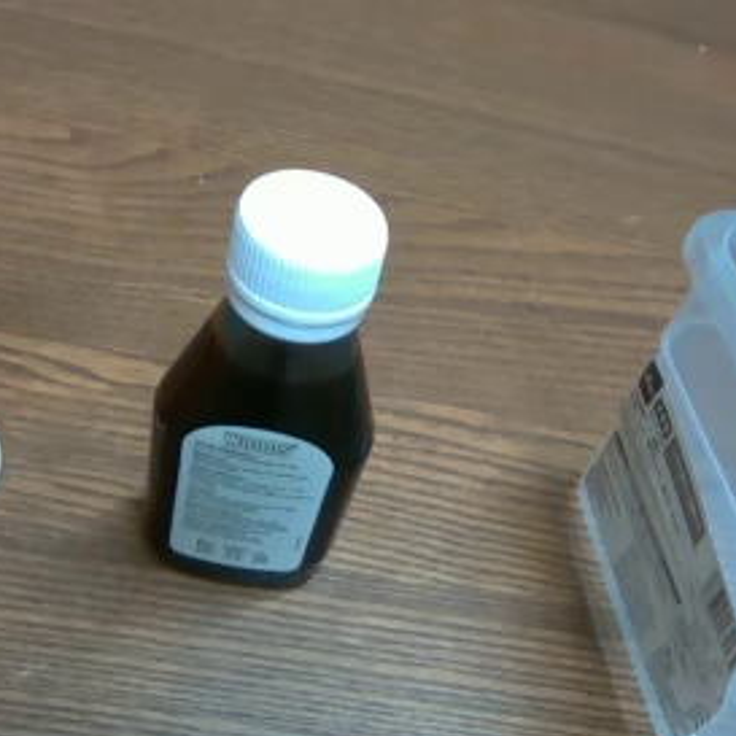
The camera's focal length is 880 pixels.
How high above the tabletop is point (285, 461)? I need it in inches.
2.3
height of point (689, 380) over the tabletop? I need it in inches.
3.1
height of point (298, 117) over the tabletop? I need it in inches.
0.0
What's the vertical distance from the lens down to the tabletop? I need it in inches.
8.2
